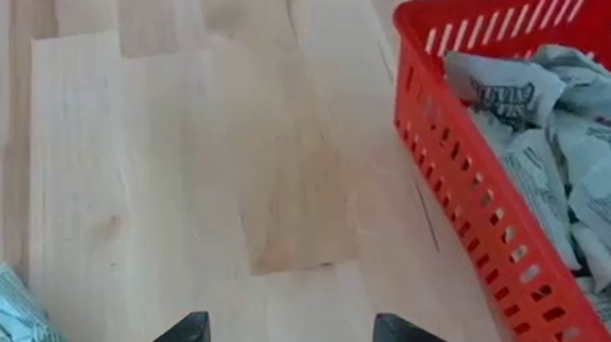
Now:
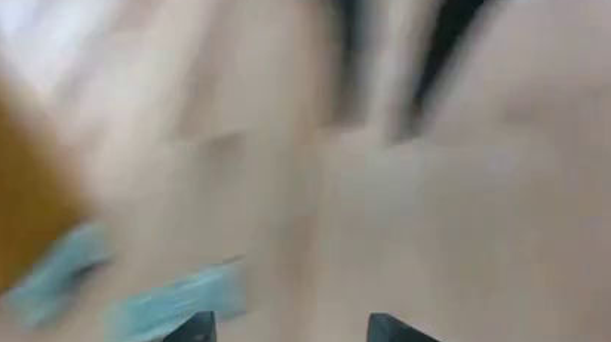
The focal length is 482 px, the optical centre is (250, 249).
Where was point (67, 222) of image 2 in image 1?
out of view
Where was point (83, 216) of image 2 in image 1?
out of view
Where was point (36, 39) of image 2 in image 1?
out of view
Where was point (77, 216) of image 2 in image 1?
out of view
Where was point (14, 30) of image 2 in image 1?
out of view
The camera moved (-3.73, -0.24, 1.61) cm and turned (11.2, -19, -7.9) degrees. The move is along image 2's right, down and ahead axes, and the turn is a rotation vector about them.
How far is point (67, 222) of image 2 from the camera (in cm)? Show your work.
Match in image 1: out of view, so can't triangulate
Depth by eye ≈ 25.4 cm
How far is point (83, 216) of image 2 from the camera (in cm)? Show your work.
Match in image 1: out of view, so can't triangulate
Depth by eye ≈ 25.9 cm
